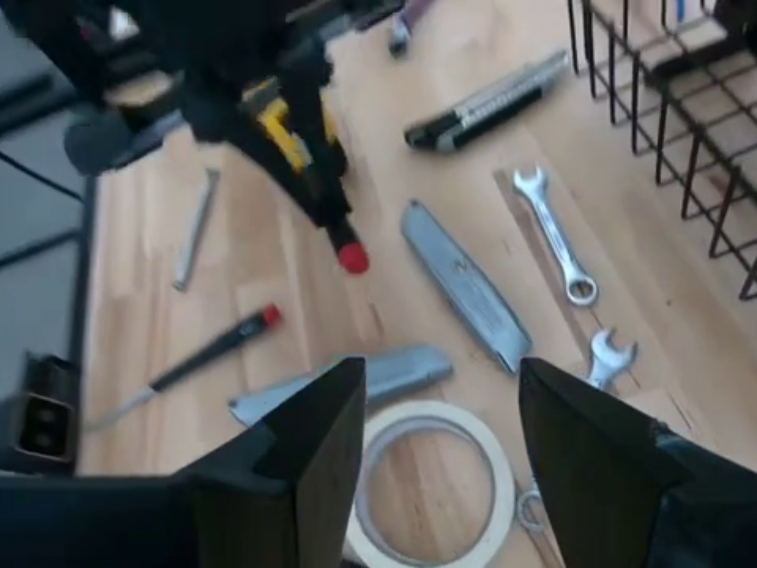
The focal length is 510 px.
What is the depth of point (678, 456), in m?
0.064
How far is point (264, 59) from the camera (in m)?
0.235
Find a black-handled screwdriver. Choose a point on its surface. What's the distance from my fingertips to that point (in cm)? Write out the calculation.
Where the fingertips would meet: pixel (444, 373), depth ≈ 10.9 cm
Black-handled screwdriver: pixel (251, 328), depth ≈ 38.0 cm
Forward = object depth - fingertip depth = 38.0 - 10.9 = 27.1 cm
Right of the fingertips ≈ -11.7 cm
Down from the fingertips ≈ 1.3 cm
Straight-line distance = sqrt(forward^2 + right^2 + down^2) = sqrt(27.1^2 + (-11.7)^2 + 1.3^2) = 29.5 cm
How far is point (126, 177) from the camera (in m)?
0.518
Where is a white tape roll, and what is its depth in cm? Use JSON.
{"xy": [404, 418], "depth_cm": 31.0}
